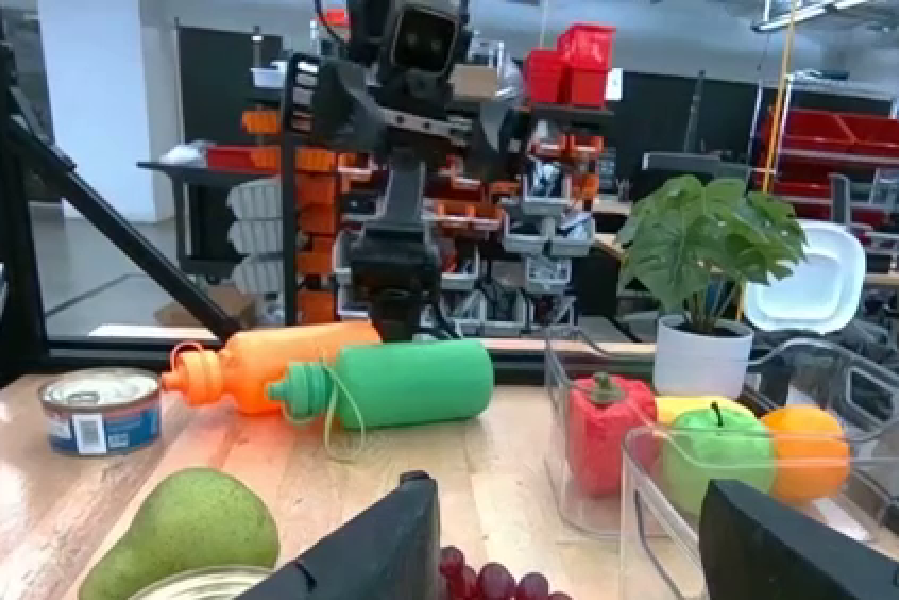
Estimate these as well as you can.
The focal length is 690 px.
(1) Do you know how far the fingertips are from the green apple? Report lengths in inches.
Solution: 14.6 in.
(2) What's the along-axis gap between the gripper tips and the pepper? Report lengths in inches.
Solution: Approx. 13.1 in.
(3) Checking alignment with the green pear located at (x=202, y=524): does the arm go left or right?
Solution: Looks like left.
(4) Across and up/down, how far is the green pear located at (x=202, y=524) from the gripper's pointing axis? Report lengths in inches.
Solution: You'd move 6.1 in to the left and 4.9 in down.
